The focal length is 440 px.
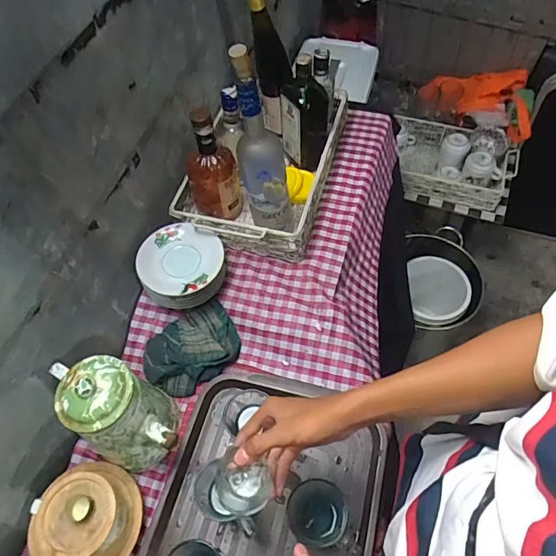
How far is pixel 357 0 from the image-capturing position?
1505 mm

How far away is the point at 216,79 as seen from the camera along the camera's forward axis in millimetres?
922

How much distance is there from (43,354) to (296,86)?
63.1 centimetres

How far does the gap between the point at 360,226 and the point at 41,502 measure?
69.3 centimetres

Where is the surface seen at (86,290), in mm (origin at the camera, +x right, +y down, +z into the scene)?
(-295, 20, 681)

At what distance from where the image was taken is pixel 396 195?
1.34 meters

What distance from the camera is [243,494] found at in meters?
0.47

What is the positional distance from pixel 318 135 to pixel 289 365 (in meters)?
0.46

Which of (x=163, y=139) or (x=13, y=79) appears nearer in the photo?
(x=13, y=79)

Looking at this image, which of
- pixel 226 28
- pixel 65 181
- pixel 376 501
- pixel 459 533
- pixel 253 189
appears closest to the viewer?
pixel 459 533

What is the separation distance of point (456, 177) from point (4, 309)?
47.46 inches

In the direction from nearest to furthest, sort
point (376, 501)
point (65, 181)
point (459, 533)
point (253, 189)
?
point (459, 533) < point (65, 181) < point (376, 501) < point (253, 189)

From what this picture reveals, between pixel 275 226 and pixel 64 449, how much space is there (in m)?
0.51

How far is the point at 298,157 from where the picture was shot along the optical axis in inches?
36.20

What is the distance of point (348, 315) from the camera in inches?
31.21

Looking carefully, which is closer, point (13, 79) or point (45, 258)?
point (13, 79)

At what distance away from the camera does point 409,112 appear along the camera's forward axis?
62.20 inches

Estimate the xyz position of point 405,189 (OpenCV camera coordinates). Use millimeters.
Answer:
(389, -270, 1354)

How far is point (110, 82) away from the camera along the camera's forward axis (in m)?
0.62

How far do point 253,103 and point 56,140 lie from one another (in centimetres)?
25.5

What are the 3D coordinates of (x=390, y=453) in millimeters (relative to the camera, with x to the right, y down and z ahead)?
(166, 260, 655)

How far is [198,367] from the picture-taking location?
738mm

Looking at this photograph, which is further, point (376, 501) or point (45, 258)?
point (376, 501)
